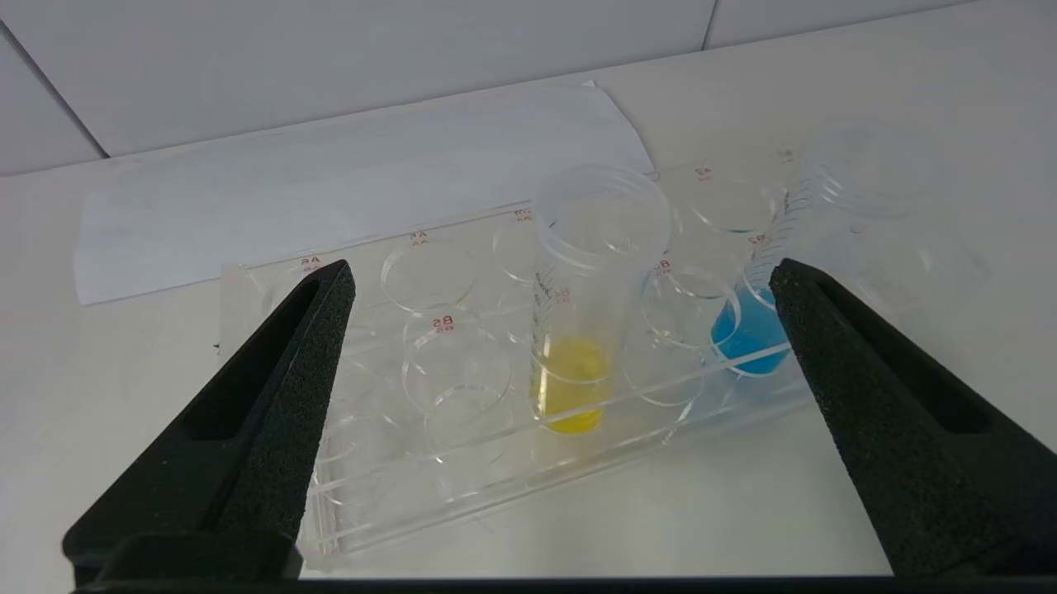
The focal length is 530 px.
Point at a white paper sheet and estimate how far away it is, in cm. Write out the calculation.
Pixel: (258, 199)
Edges: (76, 243), (619, 111)
Size in the image = sqrt((619 - 76)^2 + (243 - 111)^2) = 559 px
Real size: about 30.5 cm
Distance from the camera = focal length * real size / size in the image = 530 * 30.5 / 559 = 28.9 cm
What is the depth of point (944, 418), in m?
0.079
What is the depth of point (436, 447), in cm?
20.8
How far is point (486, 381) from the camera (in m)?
0.223
